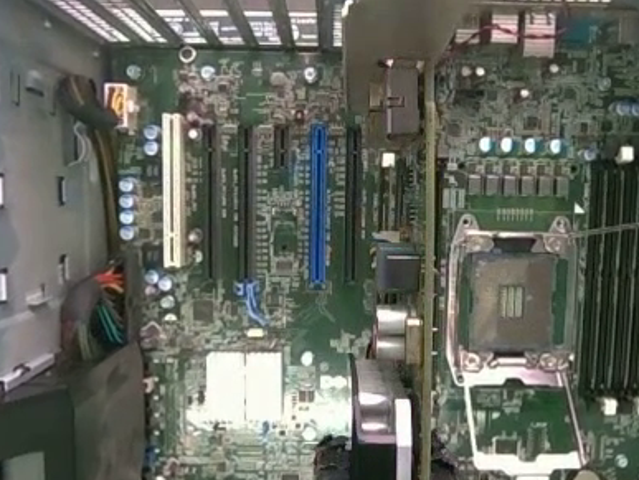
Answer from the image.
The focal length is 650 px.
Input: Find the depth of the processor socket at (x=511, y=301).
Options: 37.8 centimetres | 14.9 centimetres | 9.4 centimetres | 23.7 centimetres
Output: 37.8 centimetres
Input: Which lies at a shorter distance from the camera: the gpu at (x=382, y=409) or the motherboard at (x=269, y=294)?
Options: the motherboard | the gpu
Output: the gpu
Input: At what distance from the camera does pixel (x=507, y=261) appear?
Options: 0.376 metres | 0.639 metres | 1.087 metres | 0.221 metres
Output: 0.376 metres
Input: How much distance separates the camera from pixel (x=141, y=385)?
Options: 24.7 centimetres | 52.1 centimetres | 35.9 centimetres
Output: 35.9 centimetres
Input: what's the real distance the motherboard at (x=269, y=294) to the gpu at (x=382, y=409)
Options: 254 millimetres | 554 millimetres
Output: 254 millimetres
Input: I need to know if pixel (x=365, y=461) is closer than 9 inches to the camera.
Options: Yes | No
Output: Yes
